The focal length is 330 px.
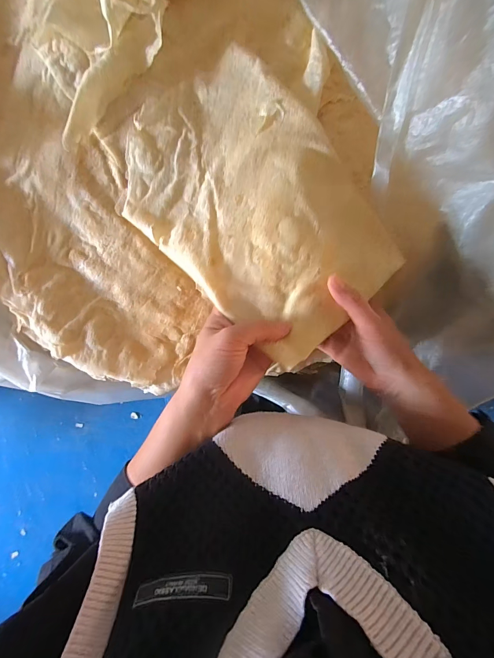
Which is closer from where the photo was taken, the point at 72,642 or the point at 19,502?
the point at 72,642

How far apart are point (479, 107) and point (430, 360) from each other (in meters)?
0.252

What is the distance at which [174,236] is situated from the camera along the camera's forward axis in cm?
34.4

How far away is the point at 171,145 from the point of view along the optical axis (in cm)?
35.0

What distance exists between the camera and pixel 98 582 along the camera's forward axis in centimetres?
20.7

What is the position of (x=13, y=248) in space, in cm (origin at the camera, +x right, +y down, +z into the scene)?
(-26.3, -9.1, 36.6)

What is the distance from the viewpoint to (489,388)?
14.00 inches

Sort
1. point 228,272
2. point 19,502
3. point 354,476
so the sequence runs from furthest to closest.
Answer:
point 19,502 → point 228,272 → point 354,476

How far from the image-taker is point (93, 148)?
356 millimetres

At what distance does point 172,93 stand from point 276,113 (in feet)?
0.370

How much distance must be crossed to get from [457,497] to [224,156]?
0.365m

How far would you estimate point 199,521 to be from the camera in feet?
0.785

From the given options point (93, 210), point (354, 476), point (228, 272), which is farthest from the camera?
point (93, 210)

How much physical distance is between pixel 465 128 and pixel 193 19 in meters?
0.291

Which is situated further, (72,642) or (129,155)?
(129,155)

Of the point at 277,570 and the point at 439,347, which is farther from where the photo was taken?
the point at 439,347

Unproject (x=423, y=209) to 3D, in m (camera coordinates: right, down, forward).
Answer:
(0.183, -0.124, 0.337)

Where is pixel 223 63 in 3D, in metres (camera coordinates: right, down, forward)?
(-0.025, -0.279, 0.342)

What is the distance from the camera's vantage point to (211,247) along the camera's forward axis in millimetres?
331

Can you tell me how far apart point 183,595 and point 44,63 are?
1.603ft

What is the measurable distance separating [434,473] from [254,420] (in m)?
0.149

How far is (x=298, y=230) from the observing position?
12.26 inches

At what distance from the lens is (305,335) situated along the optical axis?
0.304 metres
